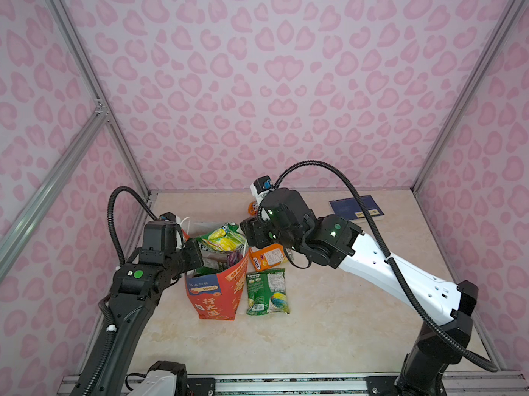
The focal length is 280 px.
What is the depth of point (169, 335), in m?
0.846
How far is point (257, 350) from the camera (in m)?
0.820
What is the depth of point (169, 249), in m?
0.568
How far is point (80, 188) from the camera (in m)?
0.858
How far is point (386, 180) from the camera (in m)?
1.240
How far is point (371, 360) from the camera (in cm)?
81.2
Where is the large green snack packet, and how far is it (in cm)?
(266, 289), 90.0 cm
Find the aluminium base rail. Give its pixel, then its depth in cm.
(297, 388), 76.1 cm
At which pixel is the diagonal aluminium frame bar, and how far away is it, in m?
(0, 254), 0.567 m
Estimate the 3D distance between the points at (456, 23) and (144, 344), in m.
1.284
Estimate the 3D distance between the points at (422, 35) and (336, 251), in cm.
76.1
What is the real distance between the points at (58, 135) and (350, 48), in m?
0.867
